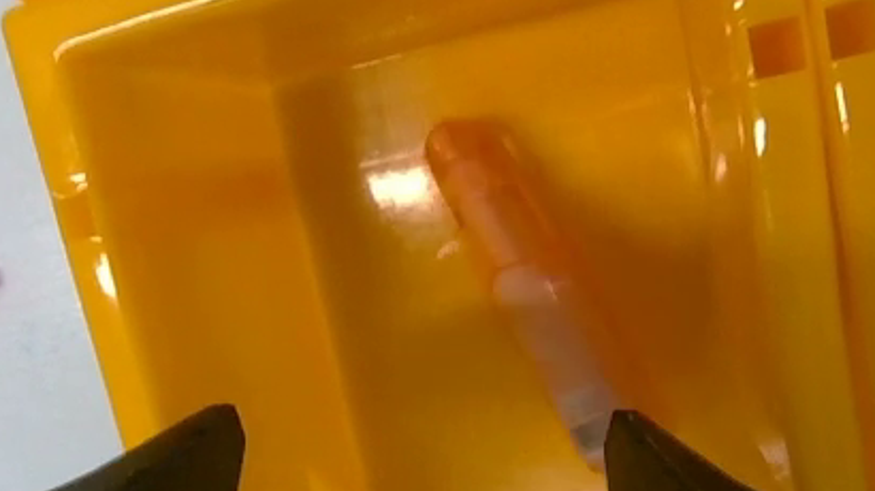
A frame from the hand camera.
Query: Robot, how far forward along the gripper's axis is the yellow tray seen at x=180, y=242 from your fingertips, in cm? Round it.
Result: 3 cm
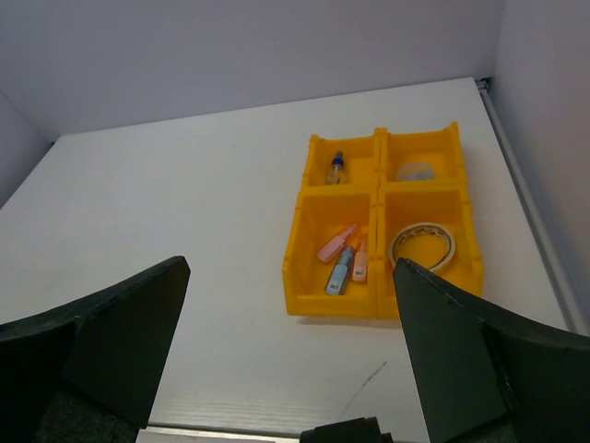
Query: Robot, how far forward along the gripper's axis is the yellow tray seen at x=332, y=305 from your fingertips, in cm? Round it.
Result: 14 cm
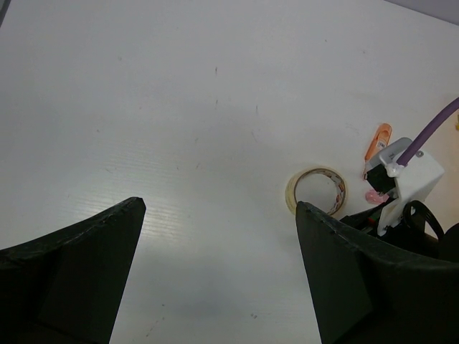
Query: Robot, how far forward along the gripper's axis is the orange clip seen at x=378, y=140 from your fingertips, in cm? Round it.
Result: 27 cm
